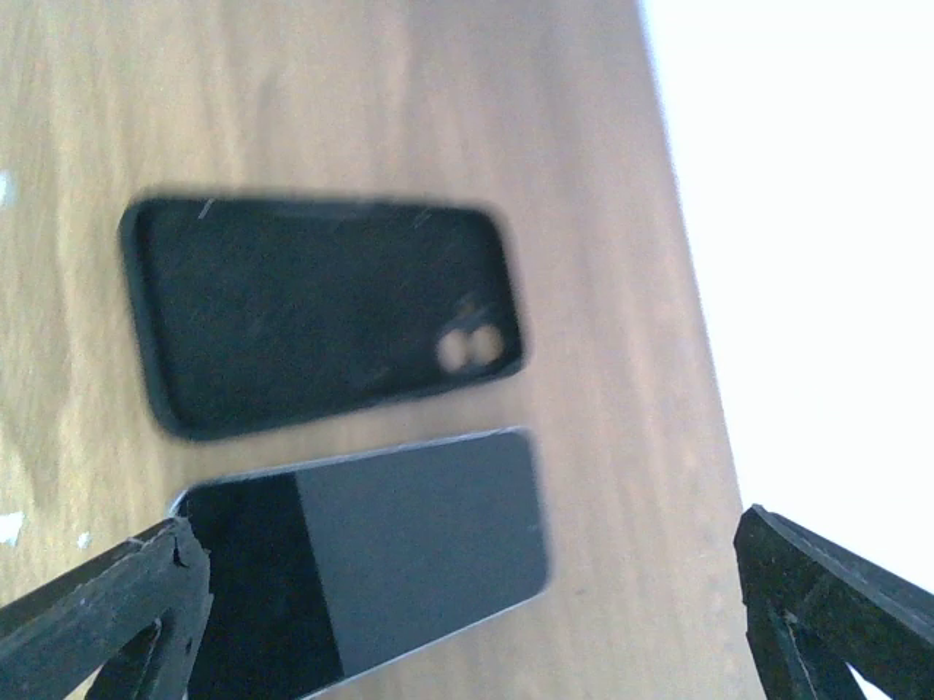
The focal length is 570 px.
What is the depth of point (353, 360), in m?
0.21
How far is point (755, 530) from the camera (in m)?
0.09
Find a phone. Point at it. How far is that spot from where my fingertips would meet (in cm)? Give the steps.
Where the fingertips would meet: pixel (472, 548), depth ≈ 9.6 cm
Phone: pixel (355, 560), depth ≈ 19.3 cm
Ahead = object depth - fingertip depth = 19.3 - 9.6 = 9.7 cm
Right of the fingertips ≈ -3.9 cm
Down from the fingertips ≈ 3.8 cm
Straight-line distance = sqrt(ahead^2 + right^2 + down^2) = sqrt(9.7^2 + (-3.9)^2 + 3.8^2) = 11.1 cm
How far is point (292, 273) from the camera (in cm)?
19.6
